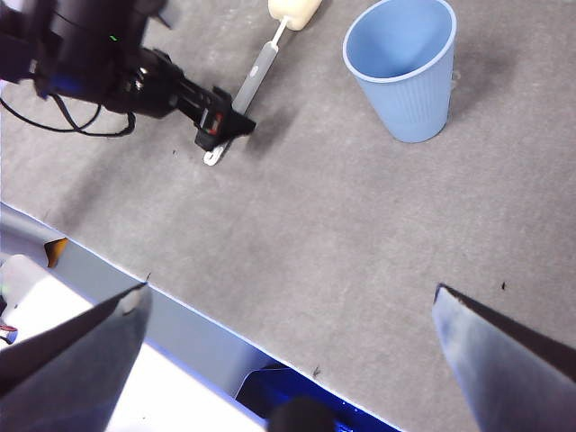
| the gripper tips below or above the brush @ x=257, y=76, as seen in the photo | below |
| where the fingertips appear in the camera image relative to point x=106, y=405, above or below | above |
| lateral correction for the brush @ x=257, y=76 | left |
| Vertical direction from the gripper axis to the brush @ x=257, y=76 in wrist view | up |
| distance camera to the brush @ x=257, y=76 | 48 cm |
